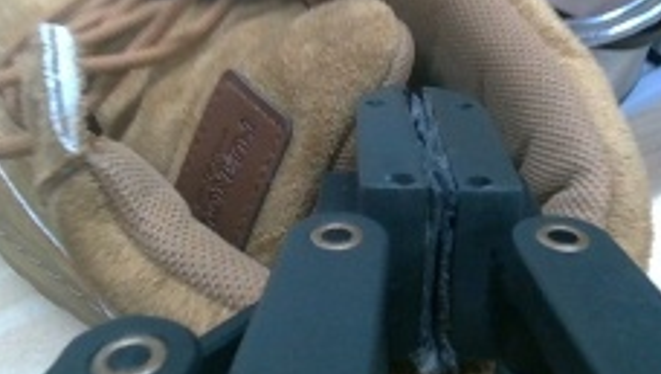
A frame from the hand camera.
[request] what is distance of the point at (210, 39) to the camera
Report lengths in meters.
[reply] 0.160 meters
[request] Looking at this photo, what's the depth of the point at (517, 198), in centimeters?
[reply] 8.4 centimeters
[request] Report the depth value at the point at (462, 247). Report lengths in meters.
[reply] 0.085 meters
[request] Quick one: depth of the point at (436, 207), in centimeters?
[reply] 8.6 centimeters
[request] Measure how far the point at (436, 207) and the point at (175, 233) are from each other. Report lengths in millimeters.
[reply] 48 millimeters
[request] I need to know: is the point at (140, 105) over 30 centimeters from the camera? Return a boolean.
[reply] false
